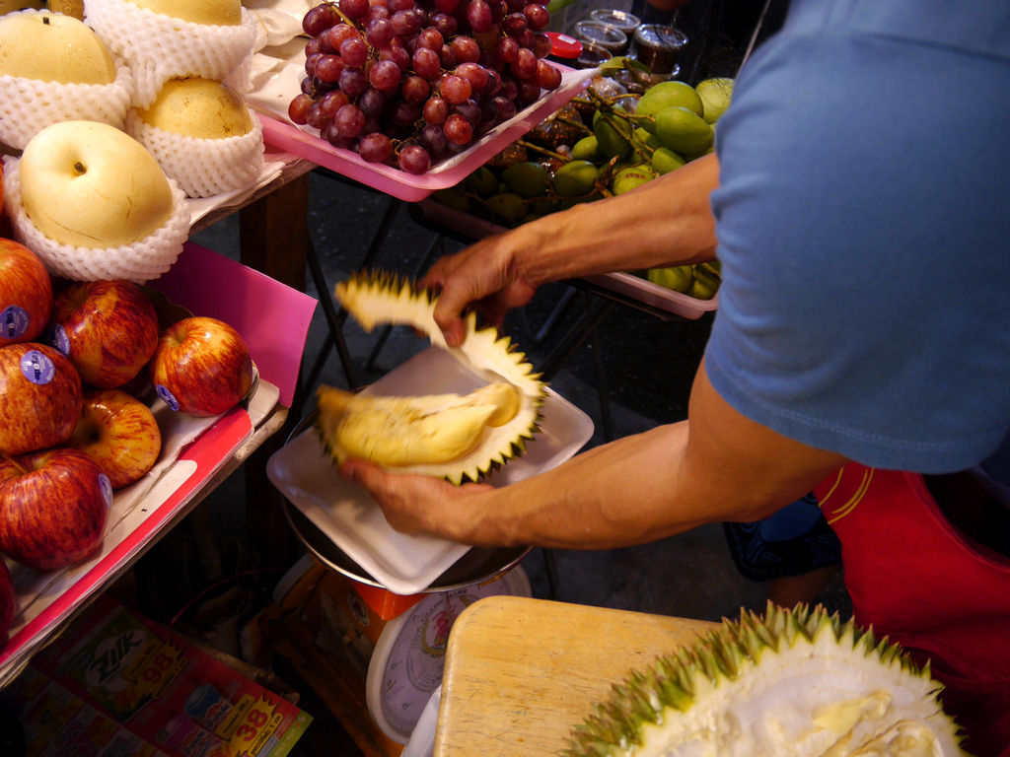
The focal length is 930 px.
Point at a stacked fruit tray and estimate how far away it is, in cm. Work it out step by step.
Position in the image: (598, 168)
Endpoints: (422, 213), (713, 140)
Span in the image = √((713 - 422)² + (213 - 140)²) = 300 px
True span ≈ 30.9 cm
Distance = focal length · true span / span in the image = 930 · 30.9 / 300 = 95.8 cm
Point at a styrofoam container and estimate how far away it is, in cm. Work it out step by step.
Position in the image: (442, 170)
Endpoints: (268, 142), (596, 73)
Span in the image = √((596 - 268)² + (142 - 73)²) = 335 px
True span ≈ 26.9 cm
Distance = focal length · true span / span in the image = 930 · 26.9 / 335 = 74.7 cm
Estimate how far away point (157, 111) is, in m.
0.648
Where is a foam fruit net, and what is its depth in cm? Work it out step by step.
Position in the image: (203, 158)
Endpoints: (127, 132), (261, 169)
Span in the image = √((261 - 127)² + (169 - 132)²) = 139 px
True span ≈ 9.7 cm
Distance = focal length · true span / span in the image = 930 · 9.7 / 139 = 64.9 cm
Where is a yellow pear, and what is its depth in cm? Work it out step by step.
Position in the image: (92, 185)
Endpoints: (22, 160), (171, 214)
Span in the image = √((171 - 22)² + (214 - 160)²) = 158 px
True span ≈ 9.8 cm
Distance = focal length · true span / span in the image = 930 · 9.8 / 158 = 57.7 cm
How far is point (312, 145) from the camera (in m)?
0.740
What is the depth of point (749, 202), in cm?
42.9
